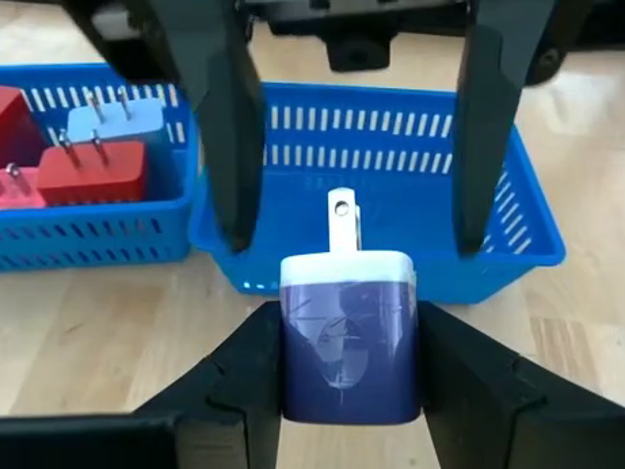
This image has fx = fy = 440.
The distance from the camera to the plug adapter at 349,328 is 8.7 centimetres.
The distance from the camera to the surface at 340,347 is 8.7 centimetres.
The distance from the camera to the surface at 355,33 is 14.5 centimetres.
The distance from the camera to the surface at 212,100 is 10.9 centimetres.
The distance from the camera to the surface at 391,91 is 23.9 centimetres.
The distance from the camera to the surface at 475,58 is 10.1 centimetres.
